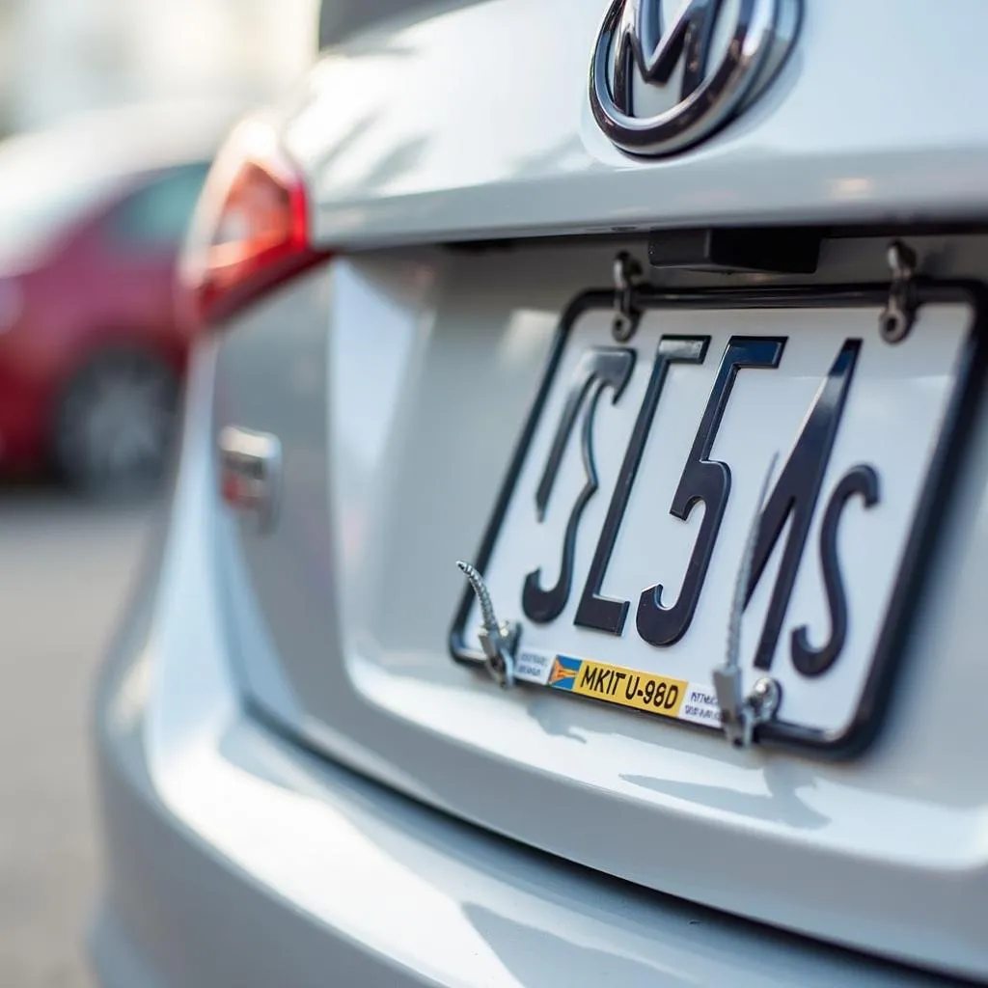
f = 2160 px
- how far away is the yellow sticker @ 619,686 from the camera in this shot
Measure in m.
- 1.6 meters
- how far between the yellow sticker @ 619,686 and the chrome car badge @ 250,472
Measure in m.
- 0.5 meters
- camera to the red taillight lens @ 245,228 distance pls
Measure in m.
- 2.0 meters
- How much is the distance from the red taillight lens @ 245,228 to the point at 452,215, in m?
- 0.4 meters
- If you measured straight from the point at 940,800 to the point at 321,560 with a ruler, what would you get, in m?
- 0.6 meters
